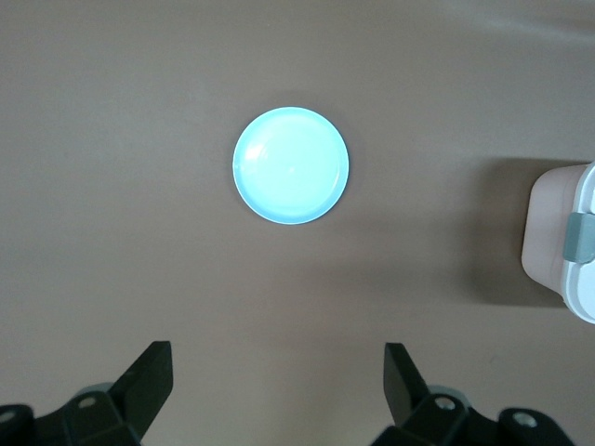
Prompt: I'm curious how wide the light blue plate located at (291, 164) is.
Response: 18.7cm

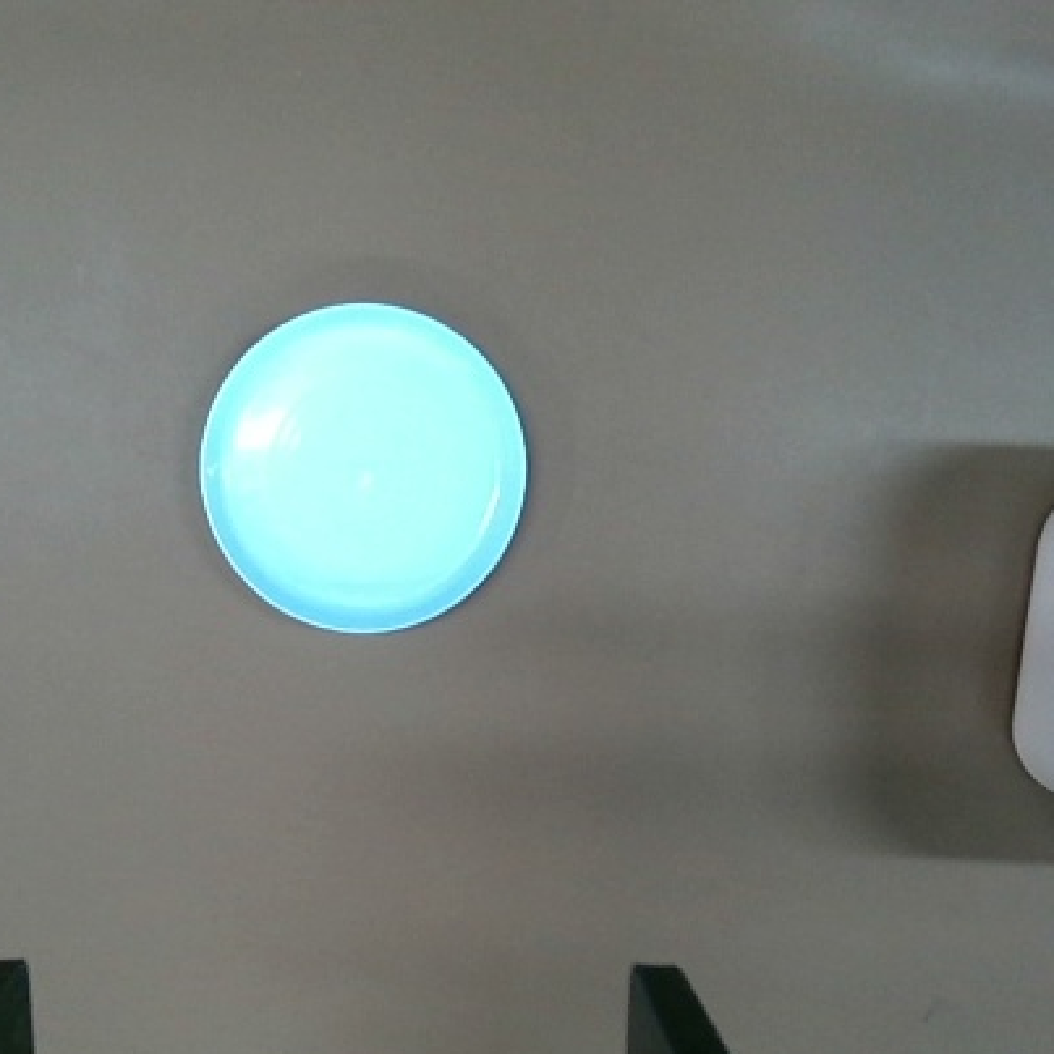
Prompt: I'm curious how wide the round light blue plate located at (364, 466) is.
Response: 18.7cm

